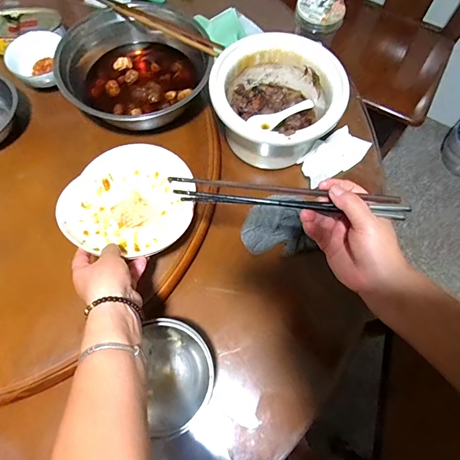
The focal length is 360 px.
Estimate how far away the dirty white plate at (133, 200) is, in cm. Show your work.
Opposite edges: (56, 204), (194, 205)
True span ≈ 19.8 cm
Span in pixels = √((194 - 56)² + (205 - 204)²) = 138 px
Depth = focal length · true span / span in pixels = 360 · 19.8 / 138 = 51.7 cm
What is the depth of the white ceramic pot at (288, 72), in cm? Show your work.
Opposite edges: (209, 96), (350, 96)
True span ≈ 23.8 cm
Span in pixels = 350 - 209 = 141 px
Depth = focal length · true span / span in pixels = 360 · 23.8 / 141 = 60.8 cm
